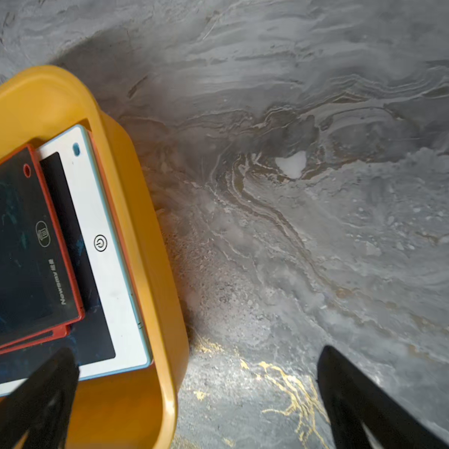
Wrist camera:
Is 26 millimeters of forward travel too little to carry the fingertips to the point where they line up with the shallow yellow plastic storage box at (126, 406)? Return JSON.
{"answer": true}
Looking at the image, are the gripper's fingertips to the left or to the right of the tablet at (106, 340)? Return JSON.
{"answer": "right"}
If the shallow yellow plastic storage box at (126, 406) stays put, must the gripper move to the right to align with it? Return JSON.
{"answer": false}
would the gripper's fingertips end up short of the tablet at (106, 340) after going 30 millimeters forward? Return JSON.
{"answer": true}
